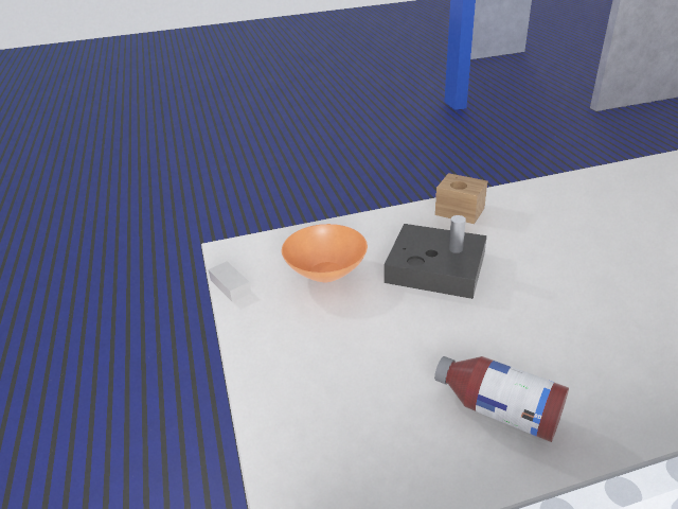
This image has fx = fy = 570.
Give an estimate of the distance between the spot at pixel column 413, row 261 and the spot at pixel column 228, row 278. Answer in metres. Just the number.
0.274
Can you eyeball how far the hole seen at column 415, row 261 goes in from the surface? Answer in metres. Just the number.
0.004
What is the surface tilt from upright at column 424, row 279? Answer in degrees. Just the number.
0
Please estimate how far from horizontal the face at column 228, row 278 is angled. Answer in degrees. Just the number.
1
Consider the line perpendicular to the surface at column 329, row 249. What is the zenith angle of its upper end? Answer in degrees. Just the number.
44
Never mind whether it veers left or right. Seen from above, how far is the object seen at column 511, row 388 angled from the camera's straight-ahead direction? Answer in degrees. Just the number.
56
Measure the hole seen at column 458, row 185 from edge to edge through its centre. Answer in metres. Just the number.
0.028
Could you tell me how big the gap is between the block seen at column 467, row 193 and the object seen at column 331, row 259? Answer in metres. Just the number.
0.180
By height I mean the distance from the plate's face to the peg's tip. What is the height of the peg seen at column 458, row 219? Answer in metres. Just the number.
0.052
